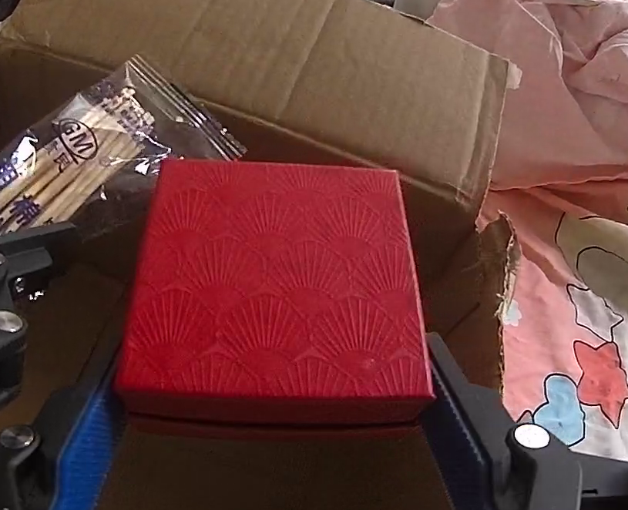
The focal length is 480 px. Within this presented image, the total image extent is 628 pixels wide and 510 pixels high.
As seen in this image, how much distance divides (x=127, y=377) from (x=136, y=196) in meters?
0.081

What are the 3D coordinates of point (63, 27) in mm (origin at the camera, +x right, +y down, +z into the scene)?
(-110, -101, 172)

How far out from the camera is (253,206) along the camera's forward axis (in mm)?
116

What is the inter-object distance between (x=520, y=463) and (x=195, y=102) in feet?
0.521

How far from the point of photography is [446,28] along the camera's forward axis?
1.379ft

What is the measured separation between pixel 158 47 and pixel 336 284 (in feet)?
0.433

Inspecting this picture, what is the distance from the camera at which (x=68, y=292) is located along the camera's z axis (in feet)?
0.882

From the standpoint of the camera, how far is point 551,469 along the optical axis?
6.8 centimetres

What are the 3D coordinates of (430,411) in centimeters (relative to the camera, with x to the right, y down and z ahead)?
(2.6, 3.5, 9.9)

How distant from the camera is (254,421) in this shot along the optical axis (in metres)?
0.099

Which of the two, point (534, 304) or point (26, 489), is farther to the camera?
point (534, 304)

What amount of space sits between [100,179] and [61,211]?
0.017 metres

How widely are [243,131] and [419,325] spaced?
0.107 metres

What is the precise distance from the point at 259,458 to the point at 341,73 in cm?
20.2

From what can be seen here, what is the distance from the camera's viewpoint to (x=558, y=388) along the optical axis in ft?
1.088

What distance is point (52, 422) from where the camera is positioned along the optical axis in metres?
0.076

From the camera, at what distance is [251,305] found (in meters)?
0.101

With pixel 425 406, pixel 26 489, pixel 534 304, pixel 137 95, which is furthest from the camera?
pixel 534 304

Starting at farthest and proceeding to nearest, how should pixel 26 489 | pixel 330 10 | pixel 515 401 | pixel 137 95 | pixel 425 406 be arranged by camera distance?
pixel 515 401 > pixel 330 10 > pixel 137 95 > pixel 425 406 > pixel 26 489

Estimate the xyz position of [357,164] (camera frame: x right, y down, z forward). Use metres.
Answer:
(0.016, -0.033, 0.174)

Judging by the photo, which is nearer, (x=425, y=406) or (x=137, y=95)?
(x=425, y=406)

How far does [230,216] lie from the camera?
0.114 m

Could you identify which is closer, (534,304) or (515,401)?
(515,401)
